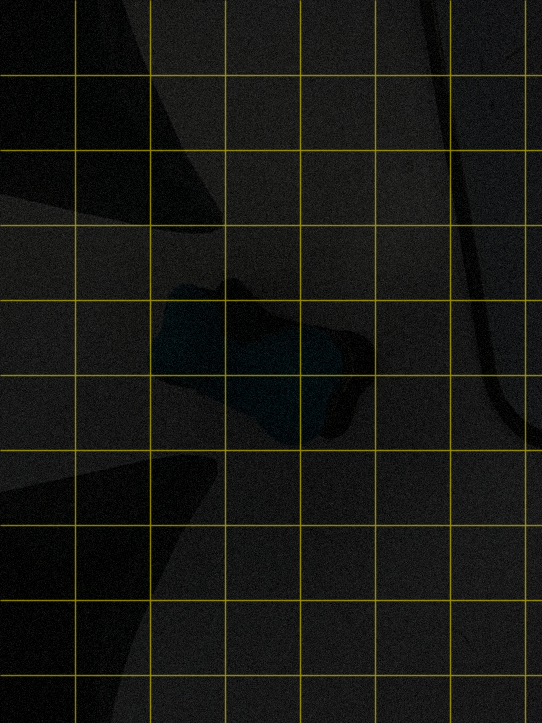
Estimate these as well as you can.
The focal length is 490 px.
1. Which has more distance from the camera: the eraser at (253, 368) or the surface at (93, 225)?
The surface at (93, 225).
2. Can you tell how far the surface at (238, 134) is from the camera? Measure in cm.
18.9 centimeters.
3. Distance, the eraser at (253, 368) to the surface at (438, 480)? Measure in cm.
7.0 centimeters.
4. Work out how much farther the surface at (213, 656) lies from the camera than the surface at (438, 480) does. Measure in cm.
3.5 centimeters.
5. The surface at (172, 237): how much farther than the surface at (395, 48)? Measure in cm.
3.9 centimeters.
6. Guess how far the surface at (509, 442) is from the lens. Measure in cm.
14.9 centimeters.
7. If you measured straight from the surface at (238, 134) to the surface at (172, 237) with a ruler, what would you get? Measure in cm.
4.9 centimeters.
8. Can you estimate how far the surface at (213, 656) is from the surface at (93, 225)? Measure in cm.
18.9 centimeters.
